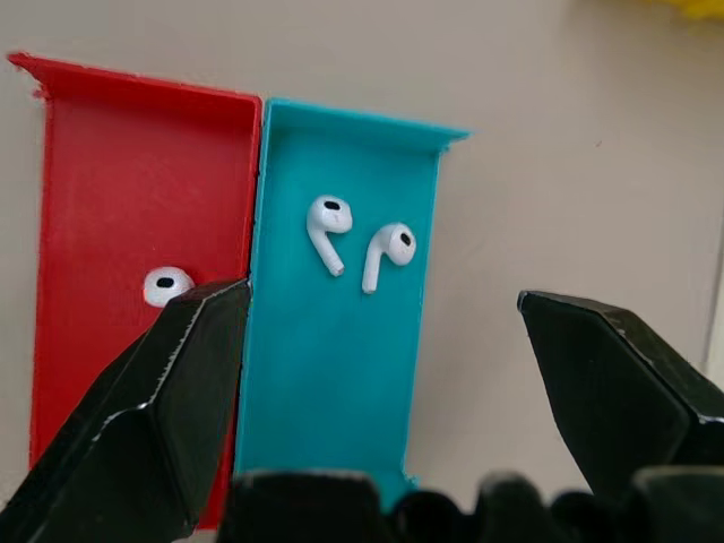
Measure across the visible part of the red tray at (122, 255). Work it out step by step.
Physical size ≈ 7.3 cm
Edge pixels: (38, 259), (249, 249)
Size in the image = √((249 - 38)² + (259 - 249)²) = 211 px
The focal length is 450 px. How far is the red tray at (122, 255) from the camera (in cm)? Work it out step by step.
Distance = focal length · physical size / size in the image = 450 · 7.3 / 211 = 15.6 cm
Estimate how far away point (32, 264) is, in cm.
15.6
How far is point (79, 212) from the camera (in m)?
0.16
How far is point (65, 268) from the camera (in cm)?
15.7
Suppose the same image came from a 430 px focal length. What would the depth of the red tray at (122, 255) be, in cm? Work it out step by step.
Distance = focal length · physical size / size in the image = 430 · 7.3 / 211 = 14.9 cm
